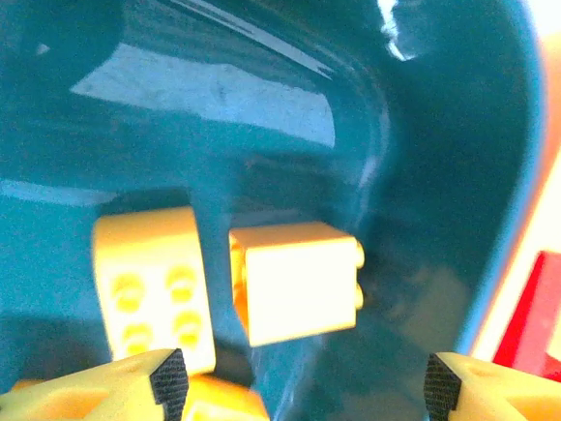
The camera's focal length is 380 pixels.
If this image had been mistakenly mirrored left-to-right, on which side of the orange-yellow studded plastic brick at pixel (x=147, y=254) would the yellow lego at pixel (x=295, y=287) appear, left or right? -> Left
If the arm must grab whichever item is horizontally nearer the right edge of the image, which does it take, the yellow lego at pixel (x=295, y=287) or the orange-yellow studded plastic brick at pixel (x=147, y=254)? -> The yellow lego
